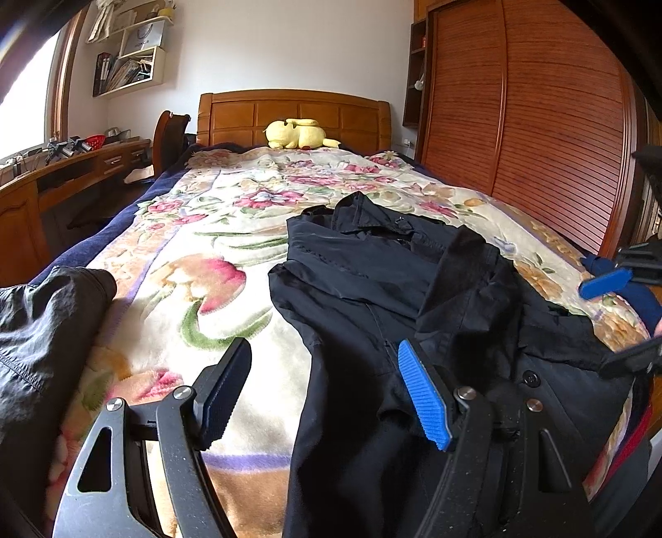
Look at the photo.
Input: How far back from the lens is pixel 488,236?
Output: around 22.3 inches
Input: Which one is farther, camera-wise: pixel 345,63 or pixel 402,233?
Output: pixel 345,63
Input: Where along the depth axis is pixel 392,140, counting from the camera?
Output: around 69.2 inches
